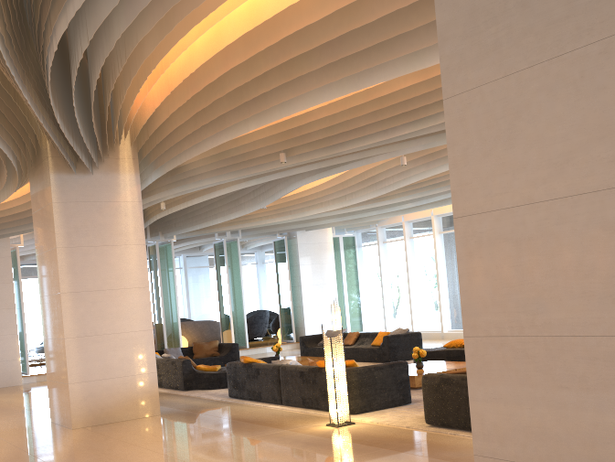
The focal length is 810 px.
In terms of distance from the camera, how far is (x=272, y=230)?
77.8ft

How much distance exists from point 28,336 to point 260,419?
19.4 meters

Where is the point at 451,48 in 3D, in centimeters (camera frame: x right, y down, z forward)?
(75, -94, 422)

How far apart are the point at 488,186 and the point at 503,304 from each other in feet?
1.94

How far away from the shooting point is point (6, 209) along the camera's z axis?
1751 centimetres

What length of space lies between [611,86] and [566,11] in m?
0.44

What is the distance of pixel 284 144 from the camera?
11.8 m

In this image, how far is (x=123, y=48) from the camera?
756 centimetres

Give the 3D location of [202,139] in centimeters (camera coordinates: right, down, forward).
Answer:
(-129, -112, 1034)

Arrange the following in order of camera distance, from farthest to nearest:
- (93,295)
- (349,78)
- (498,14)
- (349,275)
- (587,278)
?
(349,275) → (93,295) → (349,78) → (498,14) → (587,278)

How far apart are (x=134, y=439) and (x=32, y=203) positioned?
14.6 feet

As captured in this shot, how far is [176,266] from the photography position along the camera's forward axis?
30.6 m

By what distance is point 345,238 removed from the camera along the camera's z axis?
25861 millimetres

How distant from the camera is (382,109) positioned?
33.7 ft

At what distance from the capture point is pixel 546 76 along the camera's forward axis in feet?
12.0

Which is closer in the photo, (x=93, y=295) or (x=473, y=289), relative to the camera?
(x=473, y=289)

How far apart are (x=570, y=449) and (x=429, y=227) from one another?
779 inches

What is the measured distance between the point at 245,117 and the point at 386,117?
191 cm

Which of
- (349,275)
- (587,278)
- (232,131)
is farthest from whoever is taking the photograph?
(349,275)

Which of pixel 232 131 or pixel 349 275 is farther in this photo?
pixel 349 275

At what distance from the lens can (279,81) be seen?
8.32 m

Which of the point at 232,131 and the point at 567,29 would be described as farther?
the point at 232,131

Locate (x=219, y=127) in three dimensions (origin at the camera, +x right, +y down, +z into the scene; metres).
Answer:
(-1.03, -1.22, 9.89)
